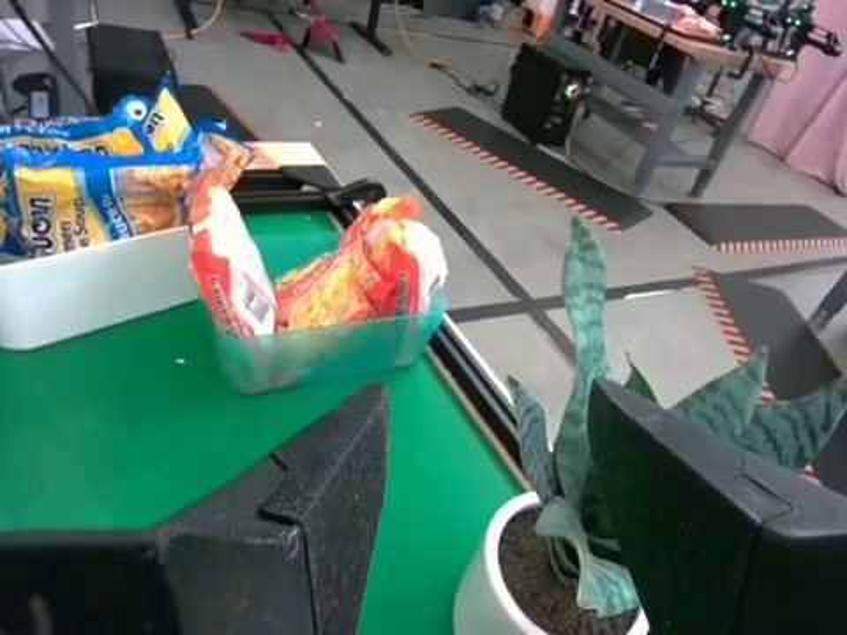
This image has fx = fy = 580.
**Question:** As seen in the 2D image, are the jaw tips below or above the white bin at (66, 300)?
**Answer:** below

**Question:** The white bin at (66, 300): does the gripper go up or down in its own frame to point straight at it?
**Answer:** down

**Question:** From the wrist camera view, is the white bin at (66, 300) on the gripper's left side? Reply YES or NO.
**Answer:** YES

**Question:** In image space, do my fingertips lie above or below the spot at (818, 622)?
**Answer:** above

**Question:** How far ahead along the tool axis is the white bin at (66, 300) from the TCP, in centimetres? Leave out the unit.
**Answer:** 29.5

